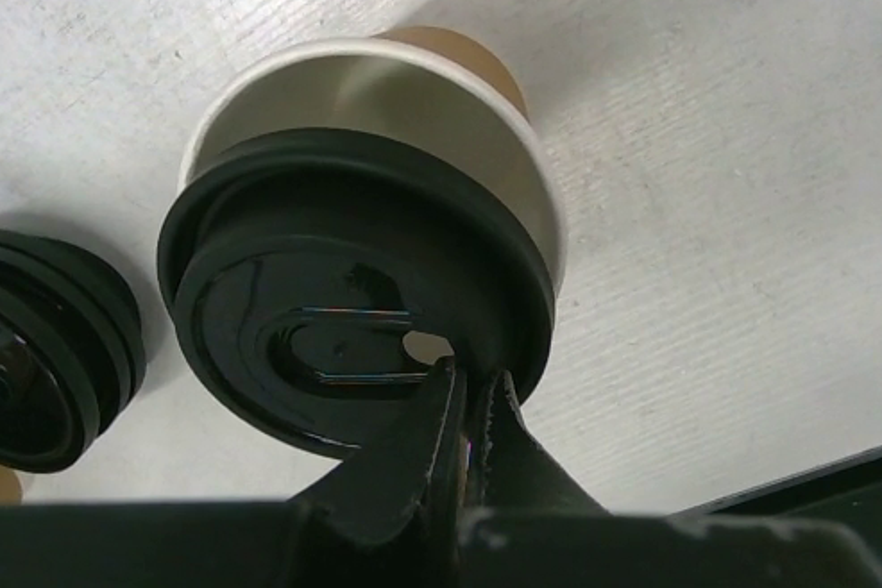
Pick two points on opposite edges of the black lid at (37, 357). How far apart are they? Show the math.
Physical size ~ 9.1 cm
Edge pixels: (37, 236), (37, 470)
Apparent size = 470 - 236 = 234 px
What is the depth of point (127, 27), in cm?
22.8
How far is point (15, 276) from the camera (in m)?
0.239
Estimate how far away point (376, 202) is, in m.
0.129
